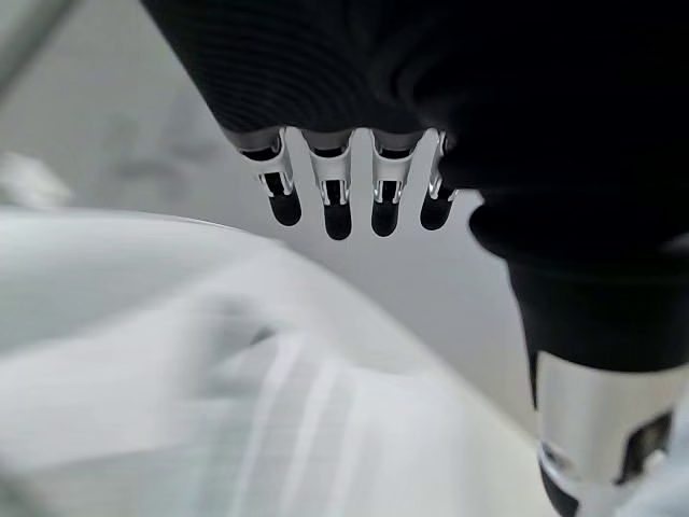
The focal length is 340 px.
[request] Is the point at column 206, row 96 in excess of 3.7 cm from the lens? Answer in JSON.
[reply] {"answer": true}
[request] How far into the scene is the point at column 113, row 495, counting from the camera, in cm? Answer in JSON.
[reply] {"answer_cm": 20.7}
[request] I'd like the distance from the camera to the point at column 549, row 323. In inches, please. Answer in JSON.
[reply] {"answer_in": 2.5}
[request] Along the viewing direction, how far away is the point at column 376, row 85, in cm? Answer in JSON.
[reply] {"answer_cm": 6.3}
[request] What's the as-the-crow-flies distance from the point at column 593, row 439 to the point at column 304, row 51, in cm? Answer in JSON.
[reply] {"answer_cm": 9.5}
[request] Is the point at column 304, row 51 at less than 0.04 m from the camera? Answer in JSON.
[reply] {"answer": false}
